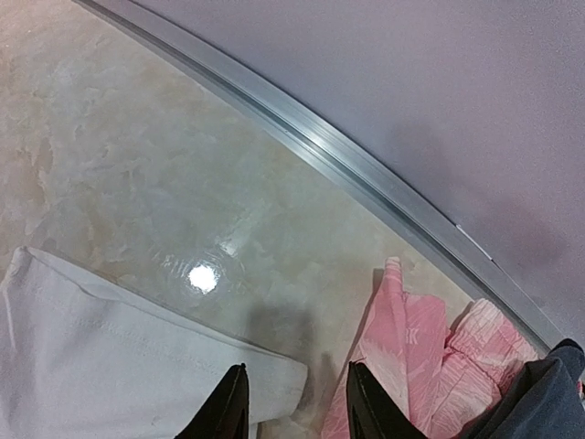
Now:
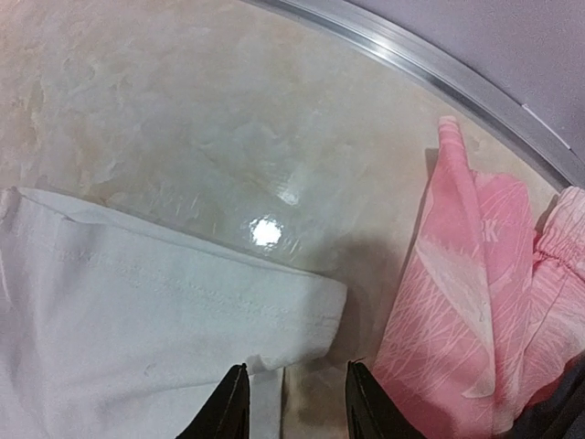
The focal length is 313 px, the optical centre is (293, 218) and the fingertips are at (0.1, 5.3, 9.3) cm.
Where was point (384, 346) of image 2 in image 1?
[332, 408]
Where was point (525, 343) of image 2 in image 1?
[432, 411]
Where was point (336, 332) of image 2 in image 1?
[300, 398]
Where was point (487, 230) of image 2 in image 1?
[410, 336]
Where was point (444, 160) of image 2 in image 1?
[386, 289]
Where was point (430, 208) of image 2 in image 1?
[372, 320]
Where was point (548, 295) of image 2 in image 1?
[452, 379]
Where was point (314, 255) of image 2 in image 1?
[285, 343]
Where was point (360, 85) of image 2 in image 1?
[332, 214]
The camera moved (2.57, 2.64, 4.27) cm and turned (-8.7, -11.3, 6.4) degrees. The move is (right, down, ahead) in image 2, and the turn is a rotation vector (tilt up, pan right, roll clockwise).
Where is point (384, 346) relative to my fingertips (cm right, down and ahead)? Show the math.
In image 1: (332, 408)
Lens distortion: too large to triangulate
Estimated depth: about 10.6 cm
Right of the camera: about 3.4 cm
Down from the camera: about 4.7 cm
From the fingertips = (right, down, depth) - fingertips = (3.4, 4.7, 10.6) - (0.1, 5.3, 9.3) = (3.3, -0.6, 1.3) cm
Between the fingers? maybe
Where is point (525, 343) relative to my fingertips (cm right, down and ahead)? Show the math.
In image 1: (432, 411)
Lens distortion: too large to triangulate
Estimated depth: about 8.4 cm
Right of the camera: about 8.3 cm
Down from the camera: about 4.5 cm
From the fingertips = (right, down, depth) - fingertips = (8.3, 4.5, 8.4) - (0.1, 5.3, 9.3) = (8.2, -0.8, -0.9) cm
Between the fingers? no
